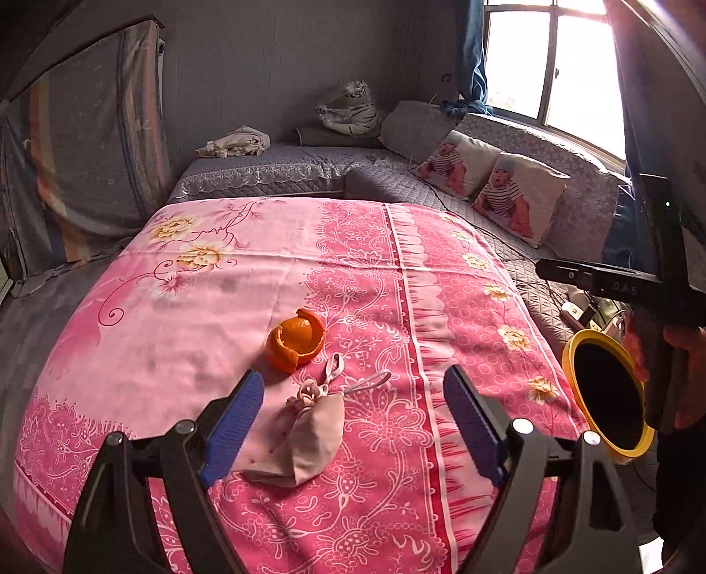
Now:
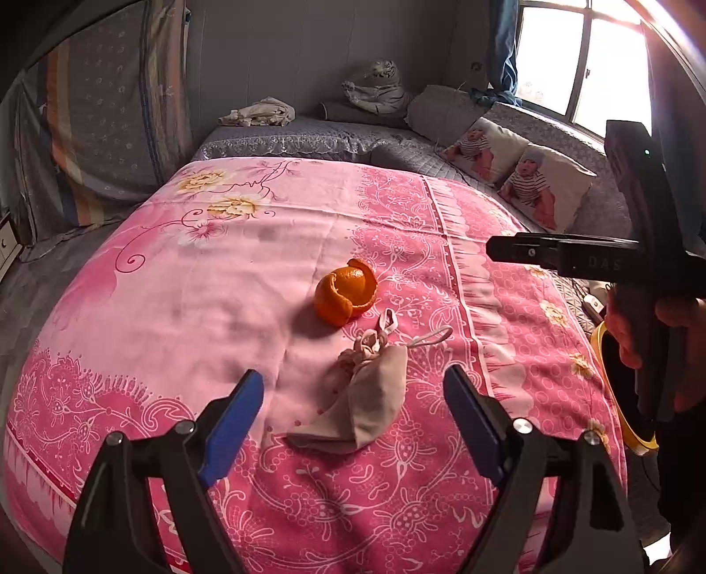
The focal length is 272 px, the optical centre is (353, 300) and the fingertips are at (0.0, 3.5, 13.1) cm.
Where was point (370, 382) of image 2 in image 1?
[304, 428]
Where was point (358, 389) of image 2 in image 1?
[295, 434]
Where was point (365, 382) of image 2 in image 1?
[300, 428]
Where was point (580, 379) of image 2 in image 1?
[540, 404]
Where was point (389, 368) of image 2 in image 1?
[322, 416]
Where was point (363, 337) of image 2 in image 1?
[304, 386]
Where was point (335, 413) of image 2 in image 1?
[280, 454]
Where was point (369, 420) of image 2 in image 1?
[307, 460]
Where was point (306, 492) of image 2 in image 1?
[260, 518]
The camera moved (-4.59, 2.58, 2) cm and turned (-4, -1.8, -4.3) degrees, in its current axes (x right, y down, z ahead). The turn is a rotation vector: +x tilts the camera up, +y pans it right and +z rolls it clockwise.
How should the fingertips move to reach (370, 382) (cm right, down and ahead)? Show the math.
In image 1: (304, 428)
Lens distortion: too large to triangulate
Depth by eye ≈ 16.8 cm
Right of the camera = (x − centre x) × depth ÷ focal length = (370 − 353) × 16.8 ÷ 272 = 1.1 cm
Down from the camera = (y − centre y) × depth ÷ focal length = (382 − 300) × 16.8 ÷ 272 = 5.1 cm
From the fingertips = (right, down, depth) − fingertips = (1.1, 5.1, 16.8) − (0.0, 3.5, 13.1) = (1.1, 1.6, 3.7) cm
Would the fingertips close on that exact spot? no
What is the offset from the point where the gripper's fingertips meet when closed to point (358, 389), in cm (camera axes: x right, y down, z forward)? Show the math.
In image 1: (295, 434)
Lens distortion: too large to triangulate
Depth by eye ≈ 16.9 cm
Right of the camera ≈ 0.3 cm
Down from the camera ≈ 5.7 cm
From the fingertips = (right, down, depth) − fingertips = (0.3, 5.7, 16.9) − (0.0, 3.5, 13.1) = (0.3, 2.2, 3.8) cm
Would the fingertips close on that exact spot? no
